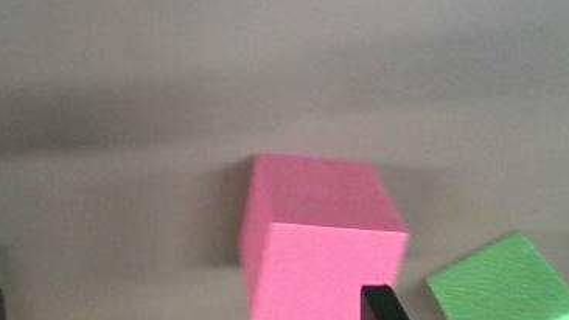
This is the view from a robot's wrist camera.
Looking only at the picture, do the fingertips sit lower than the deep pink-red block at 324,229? yes
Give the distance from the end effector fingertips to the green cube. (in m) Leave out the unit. 0.207
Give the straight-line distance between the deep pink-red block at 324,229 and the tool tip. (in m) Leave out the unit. 0.106
